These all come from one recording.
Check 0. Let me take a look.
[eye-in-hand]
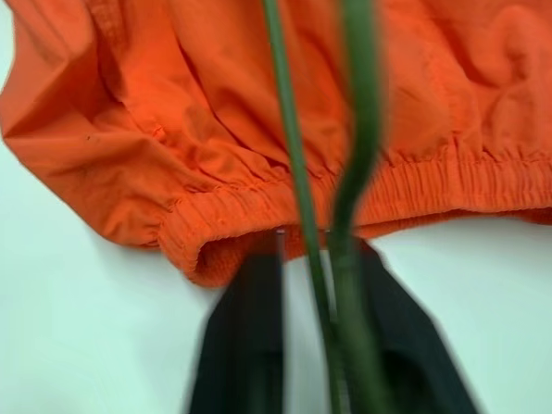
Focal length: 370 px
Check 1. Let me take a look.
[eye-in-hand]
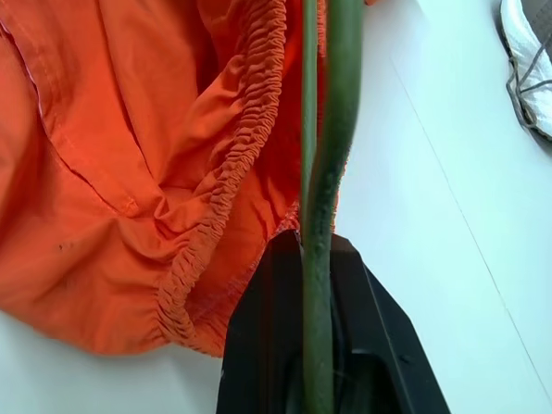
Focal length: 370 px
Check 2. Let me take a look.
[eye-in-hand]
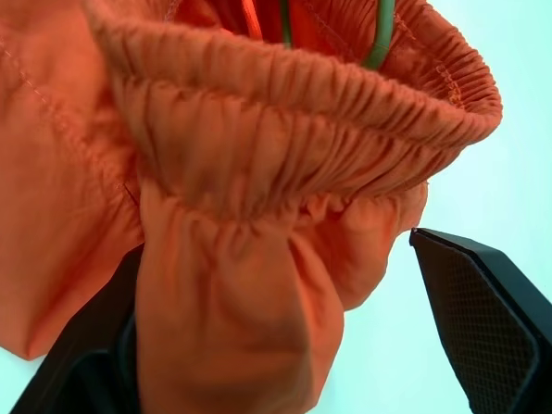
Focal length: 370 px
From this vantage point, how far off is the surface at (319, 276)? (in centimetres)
7.7 cm

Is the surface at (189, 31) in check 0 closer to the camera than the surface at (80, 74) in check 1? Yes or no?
Yes

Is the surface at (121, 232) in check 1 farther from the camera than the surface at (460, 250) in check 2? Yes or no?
Yes

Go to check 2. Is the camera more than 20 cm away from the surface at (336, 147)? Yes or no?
No

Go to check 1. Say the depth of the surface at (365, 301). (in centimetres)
6.6 cm

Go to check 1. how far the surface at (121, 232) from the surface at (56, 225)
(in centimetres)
2.3 cm

